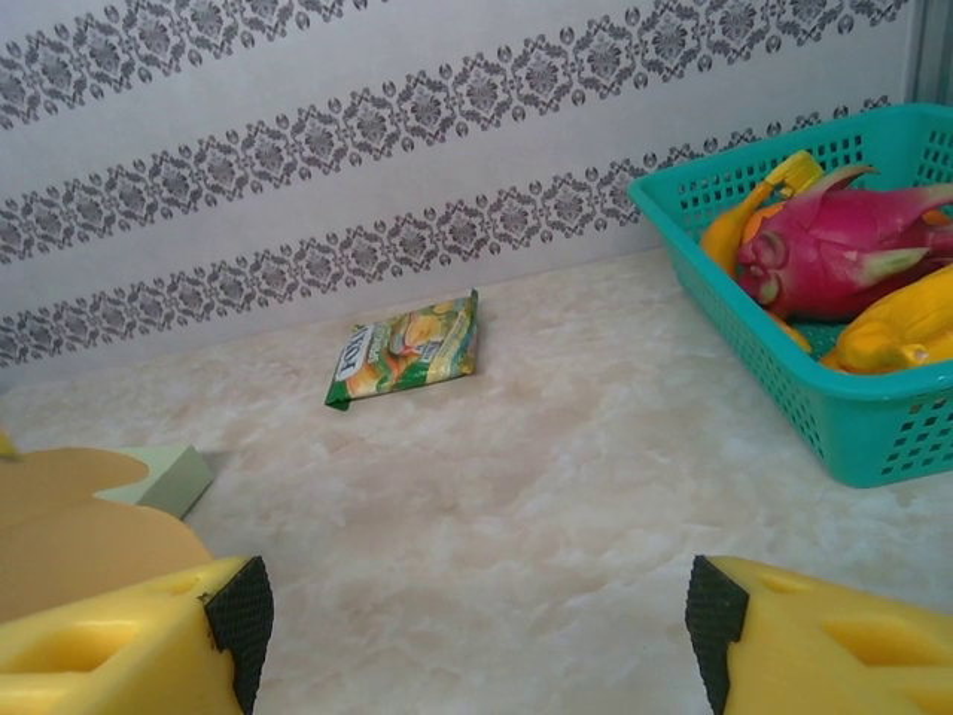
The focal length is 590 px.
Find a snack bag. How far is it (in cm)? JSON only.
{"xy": [425, 346], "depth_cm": 54.8}
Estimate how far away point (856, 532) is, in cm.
30.7
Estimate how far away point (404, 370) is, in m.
0.54
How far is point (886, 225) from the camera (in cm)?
38.6
